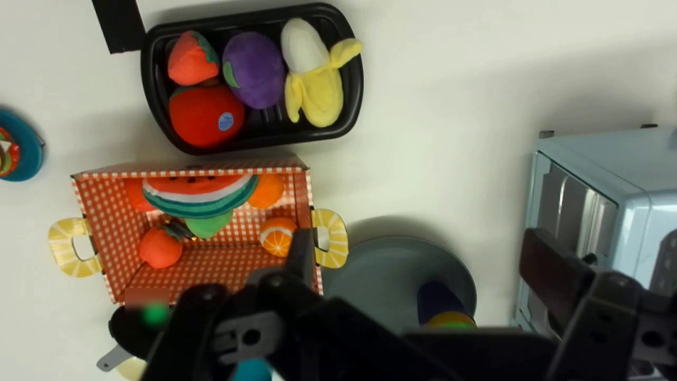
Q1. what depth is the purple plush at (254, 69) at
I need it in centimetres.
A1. 40.9cm.

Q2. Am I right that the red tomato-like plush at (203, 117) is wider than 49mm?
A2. Yes.

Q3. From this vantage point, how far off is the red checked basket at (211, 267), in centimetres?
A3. 53.7cm.

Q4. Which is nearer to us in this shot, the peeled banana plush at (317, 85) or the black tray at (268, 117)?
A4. The peeled banana plush.

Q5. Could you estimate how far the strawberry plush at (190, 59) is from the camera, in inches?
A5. 16.2in.

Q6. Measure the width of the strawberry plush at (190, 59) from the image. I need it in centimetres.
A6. 5.3cm.

